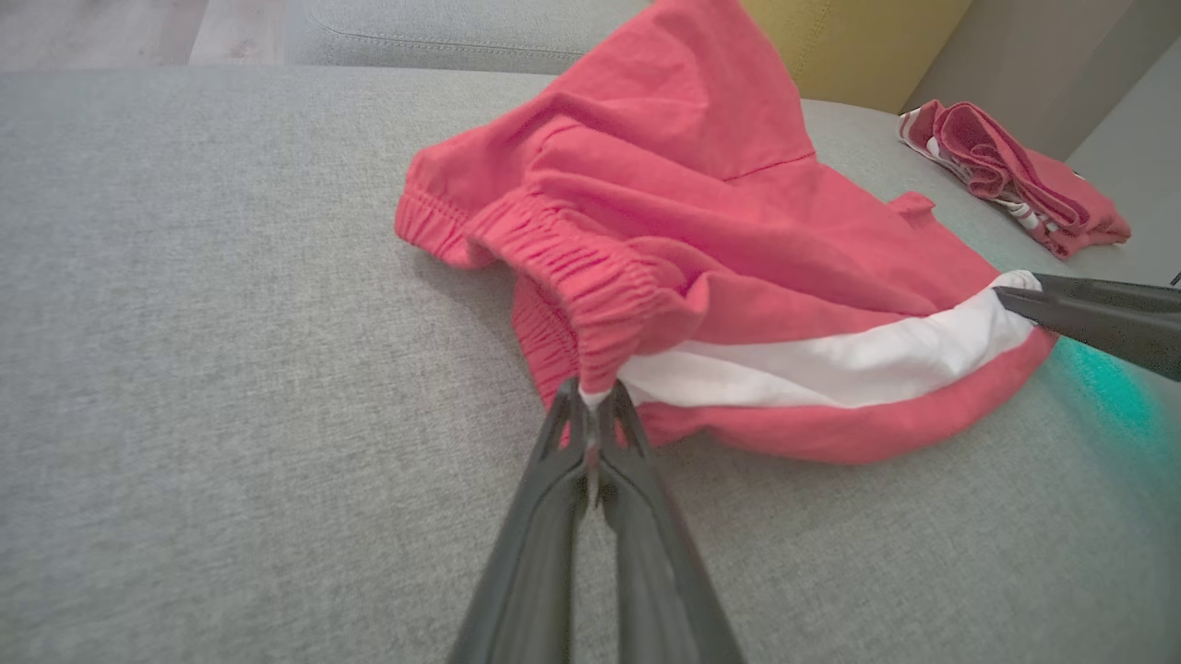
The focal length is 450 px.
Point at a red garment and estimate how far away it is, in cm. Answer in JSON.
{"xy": [1072, 219], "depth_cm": 29.8}
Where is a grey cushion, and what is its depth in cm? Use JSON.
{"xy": [272, 409], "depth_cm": 11.7}
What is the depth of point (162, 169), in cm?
16.8
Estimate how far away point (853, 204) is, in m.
0.226
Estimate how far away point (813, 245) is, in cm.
15.5
